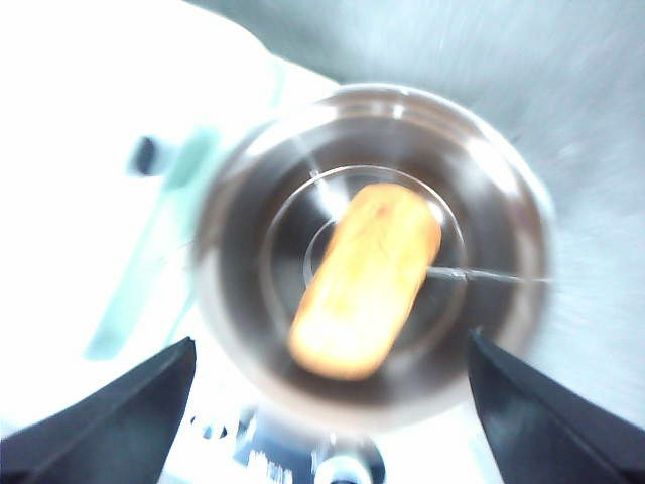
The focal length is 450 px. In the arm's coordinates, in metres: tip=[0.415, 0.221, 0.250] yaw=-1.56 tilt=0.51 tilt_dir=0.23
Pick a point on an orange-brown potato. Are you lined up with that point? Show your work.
Orange-brown potato: at (367, 278)
Going straight down, the gripper lands at: (352, 329)
Error right in the picture ~ 0.006 m
Error up in the picture ~ 0.022 m
Picture right, in the arm's axes = (cos(yaw), sin(yaw)) = (cos(-1.56), sin(-1.56)) = (0.011, -1.000)
Picture up, in the arm's axes = (-sin(yaw), cos(yaw)) = (1.000, 0.011)
Move = error right * picture right + error up * picture up = 0.006 * (0.011, -1.000) + 0.022 * (1.000, 0.011) = (0.022, -0.006) m
Target = tip + move = (0.415, 0.221) + (0.022, -0.006) = (0.437, 0.215) m
Length of the move = sqrt(0.022**2 + (-0.006)**2) = 0.023 m
Lined up (within 0.02 m)? 0.023 >= 0.02, so no
